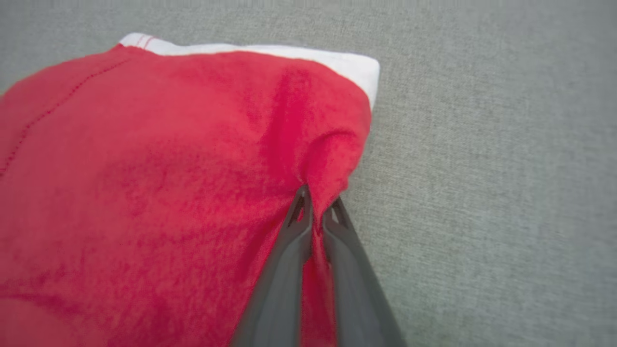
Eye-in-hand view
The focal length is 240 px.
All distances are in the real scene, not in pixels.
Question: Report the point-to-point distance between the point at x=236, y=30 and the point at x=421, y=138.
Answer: 13.9 cm

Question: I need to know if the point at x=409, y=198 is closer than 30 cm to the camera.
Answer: Yes

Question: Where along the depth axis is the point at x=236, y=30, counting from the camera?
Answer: 16.0 cm

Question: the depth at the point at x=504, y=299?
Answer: 10.1 cm

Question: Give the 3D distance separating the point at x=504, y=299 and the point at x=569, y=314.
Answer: 3.1 cm

